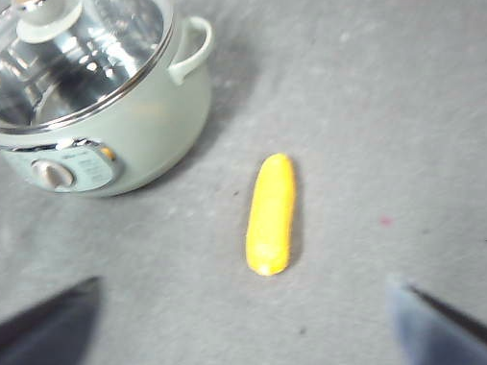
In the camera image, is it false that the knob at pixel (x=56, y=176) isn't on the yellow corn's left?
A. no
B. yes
B
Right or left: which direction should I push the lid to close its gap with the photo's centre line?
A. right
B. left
A
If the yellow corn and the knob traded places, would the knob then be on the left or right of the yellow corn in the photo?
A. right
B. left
A
